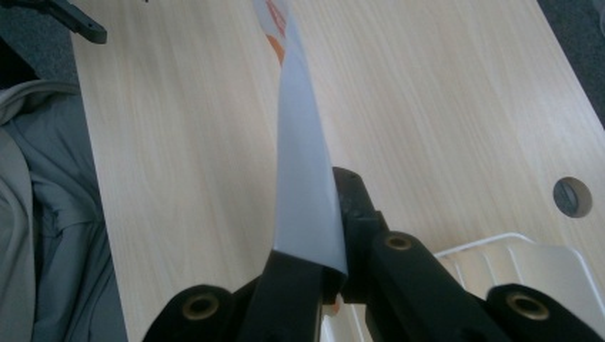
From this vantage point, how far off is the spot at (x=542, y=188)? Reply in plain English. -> In this image, the depth of the spot at (x=542, y=188) is roughly 37 cm.
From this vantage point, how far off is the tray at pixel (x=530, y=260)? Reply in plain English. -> In this image, the depth of the tray at pixel (x=530, y=260) is roughly 29 cm.
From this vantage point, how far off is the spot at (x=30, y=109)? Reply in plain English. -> In this image, the depth of the spot at (x=30, y=109) is roughly 43 cm.
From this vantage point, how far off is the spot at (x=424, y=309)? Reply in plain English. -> In this image, the depth of the spot at (x=424, y=309) is roughly 5 cm.
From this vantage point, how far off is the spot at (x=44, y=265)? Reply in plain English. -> In this image, the depth of the spot at (x=44, y=265) is roughly 35 cm.
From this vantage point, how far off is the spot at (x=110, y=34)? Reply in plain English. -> In this image, the depth of the spot at (x=110, y=34) is roughly 37 cm.
